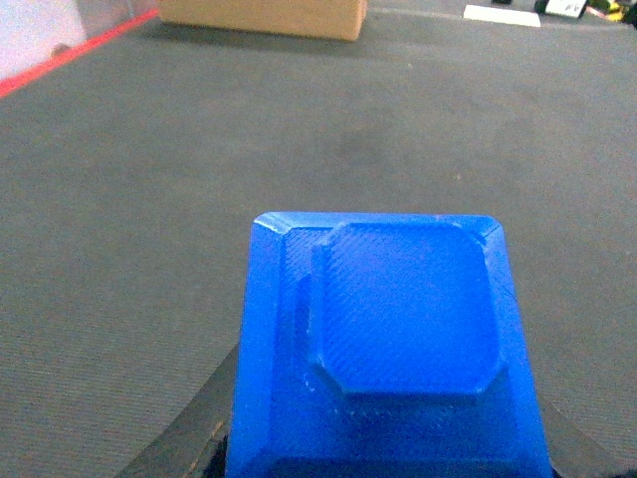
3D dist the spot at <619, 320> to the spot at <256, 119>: 49.0 centimetres
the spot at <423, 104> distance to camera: 65.7 centimetres
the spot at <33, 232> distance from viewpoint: 37.3 centimetres
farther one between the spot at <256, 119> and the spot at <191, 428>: the spot at <256, 119>
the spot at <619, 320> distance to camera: 33.0 centimetres
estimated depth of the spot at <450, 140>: 56.3 centimetres
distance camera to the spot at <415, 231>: 6.7 centimetres
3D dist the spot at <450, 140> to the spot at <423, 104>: 12.8 centimetres
